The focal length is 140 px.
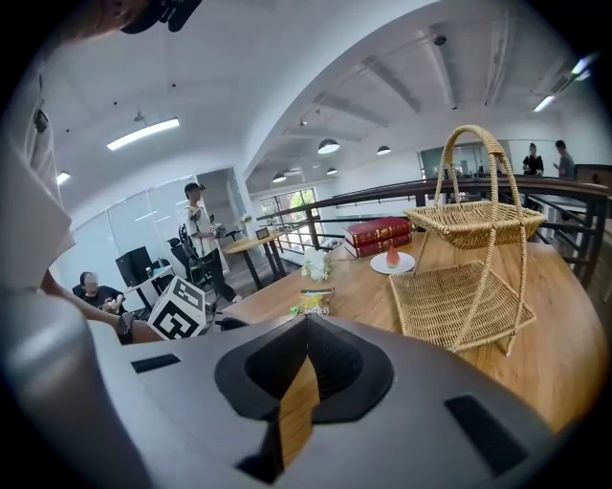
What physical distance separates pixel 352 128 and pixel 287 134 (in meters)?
2.206

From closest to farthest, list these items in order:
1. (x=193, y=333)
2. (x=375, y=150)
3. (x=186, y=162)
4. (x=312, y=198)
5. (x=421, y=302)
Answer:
1. (x=193, y=333)
2. (x=421, y=302)
3. (x=186, y=162)
4. (x=375, y=150)
5. (x=312, y=198)

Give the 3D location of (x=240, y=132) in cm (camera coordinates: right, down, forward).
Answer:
(-144.7, -244.5, 252.4)

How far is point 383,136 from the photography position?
422.3 cm

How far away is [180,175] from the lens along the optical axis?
229.5 cm

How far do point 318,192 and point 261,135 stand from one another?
4.543 metres

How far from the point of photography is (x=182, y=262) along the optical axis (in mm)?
2178

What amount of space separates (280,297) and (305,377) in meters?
0.280

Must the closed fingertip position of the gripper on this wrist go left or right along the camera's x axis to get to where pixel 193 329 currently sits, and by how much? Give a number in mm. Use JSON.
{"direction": "left", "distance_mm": 142}

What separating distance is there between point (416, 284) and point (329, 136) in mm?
5333

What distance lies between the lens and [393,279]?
12.56 inches

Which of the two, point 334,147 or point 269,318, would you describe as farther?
point 334,147

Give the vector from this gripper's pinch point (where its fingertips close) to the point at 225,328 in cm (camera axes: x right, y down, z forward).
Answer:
(-14.7, 10.4, 12.2)

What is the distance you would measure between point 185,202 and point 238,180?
4.197ft

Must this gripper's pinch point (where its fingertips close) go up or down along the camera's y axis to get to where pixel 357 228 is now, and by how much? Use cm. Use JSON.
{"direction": "up", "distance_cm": 12.4}

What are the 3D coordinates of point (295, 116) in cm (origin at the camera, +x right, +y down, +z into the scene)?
(-14.7, -156.4, 141.9)

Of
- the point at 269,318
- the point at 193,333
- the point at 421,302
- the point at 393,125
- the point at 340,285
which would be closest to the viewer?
the point at 193,333

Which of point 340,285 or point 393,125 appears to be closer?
point 340,285

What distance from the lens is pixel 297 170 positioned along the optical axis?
18.396 feet

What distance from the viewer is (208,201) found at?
3.108 metres

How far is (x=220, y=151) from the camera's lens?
261.9 cm

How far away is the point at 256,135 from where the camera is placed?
2023mm

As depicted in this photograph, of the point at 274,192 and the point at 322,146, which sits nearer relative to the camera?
the point at 322,146

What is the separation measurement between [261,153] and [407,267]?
2796 mm

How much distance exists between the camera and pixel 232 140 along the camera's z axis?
2.693 metres

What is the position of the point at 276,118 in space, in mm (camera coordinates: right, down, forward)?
(-379, -1578, 1463)

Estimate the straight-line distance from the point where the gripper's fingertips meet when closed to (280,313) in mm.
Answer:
323
